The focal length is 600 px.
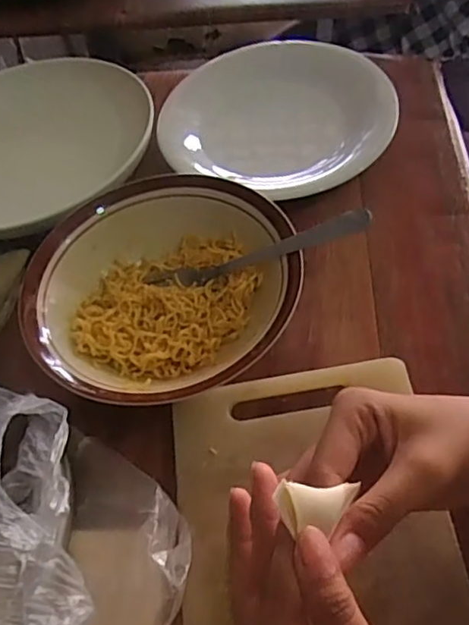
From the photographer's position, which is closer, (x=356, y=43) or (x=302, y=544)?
(x=302, y=544)

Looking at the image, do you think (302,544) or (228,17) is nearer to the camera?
(302,544)

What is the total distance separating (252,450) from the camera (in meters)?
0.36

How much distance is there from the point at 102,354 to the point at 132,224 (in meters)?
0.10

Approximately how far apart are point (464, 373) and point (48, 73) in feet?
1.51

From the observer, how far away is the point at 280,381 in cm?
38.2

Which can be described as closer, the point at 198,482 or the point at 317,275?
the point at 198,482

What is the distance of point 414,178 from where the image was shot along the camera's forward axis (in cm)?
47.1

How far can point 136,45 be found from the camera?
742 mm

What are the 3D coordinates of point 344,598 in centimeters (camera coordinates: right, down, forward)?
(3.8, 9.8, 20.4)

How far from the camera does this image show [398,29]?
0.95 metres

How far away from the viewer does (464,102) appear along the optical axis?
111.2 centimetres

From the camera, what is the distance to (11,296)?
458 mm

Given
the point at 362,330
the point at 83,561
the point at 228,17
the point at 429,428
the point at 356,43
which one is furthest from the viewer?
the point at 356,43

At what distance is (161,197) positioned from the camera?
1.425 ft

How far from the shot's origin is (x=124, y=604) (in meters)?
0.30

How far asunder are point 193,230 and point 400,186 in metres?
0.16

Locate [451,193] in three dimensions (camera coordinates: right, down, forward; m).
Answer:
(0.168, -0.092, 0.461)

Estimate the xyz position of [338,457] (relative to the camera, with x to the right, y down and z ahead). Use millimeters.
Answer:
(44, 61, 250)

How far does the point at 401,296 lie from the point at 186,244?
0.16m

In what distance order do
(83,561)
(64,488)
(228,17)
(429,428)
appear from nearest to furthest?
(429,428), (64,488), (83,561), (228,17)

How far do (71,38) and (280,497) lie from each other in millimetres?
689

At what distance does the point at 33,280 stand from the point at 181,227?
0.355 ft
